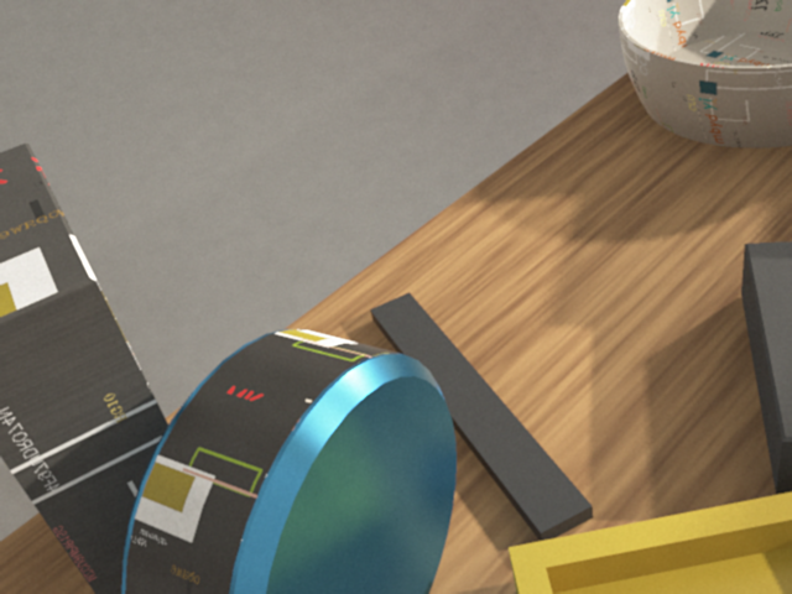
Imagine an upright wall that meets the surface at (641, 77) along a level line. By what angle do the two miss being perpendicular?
about 78 deg
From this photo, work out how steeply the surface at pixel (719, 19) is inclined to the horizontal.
about 71 deg
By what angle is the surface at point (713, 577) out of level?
about 0 deg
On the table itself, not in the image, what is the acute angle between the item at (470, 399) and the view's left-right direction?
about 65 deg
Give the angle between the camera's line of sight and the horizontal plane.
about 38 deg
